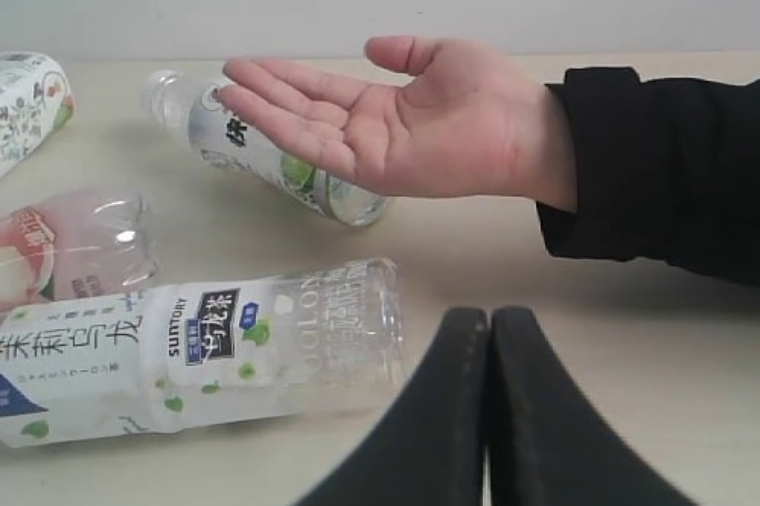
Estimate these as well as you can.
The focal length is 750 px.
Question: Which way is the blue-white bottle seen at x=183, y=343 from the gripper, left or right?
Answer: left

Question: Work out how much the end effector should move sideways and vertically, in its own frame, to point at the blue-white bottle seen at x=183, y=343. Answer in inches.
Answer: left: 4.8 in; down: 4.4 in

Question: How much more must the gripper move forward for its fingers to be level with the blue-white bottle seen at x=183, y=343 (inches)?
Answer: approximately 6.6 in

